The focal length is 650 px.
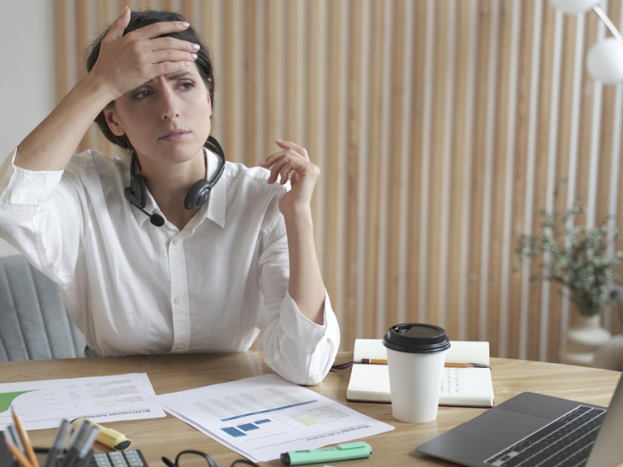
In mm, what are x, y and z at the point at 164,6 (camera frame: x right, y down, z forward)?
(-687, -1061, 3034)

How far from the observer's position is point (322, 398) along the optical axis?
118 cm

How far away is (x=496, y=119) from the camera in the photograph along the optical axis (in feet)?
10.2

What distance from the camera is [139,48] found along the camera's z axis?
127cm

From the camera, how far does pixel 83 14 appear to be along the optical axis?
9.90ft

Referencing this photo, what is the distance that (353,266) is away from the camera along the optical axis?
318cm

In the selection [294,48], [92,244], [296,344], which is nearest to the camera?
[296,344]

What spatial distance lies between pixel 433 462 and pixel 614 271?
256 cm

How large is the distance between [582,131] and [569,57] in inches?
13.5

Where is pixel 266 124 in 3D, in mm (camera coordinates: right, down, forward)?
(-216, -522, 3127)

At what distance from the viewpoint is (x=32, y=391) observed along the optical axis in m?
1.17

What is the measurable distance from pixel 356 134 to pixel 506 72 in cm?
74

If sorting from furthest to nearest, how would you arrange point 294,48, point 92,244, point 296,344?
point 294,48 > point 92,244 > point 296,344

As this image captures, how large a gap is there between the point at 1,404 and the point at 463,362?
0.88 metres

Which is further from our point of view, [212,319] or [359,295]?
[359,295]

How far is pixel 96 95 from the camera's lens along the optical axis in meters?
1.27

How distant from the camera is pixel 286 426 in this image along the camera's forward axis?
3.37 feet

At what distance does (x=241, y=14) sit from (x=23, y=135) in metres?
1.21

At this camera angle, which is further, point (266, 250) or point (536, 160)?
point (536, 160)

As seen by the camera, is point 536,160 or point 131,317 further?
point 536,160

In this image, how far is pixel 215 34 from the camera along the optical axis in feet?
10.1

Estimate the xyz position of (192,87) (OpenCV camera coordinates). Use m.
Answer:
(-0.27, -0.33, 1.46)

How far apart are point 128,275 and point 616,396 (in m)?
1.05
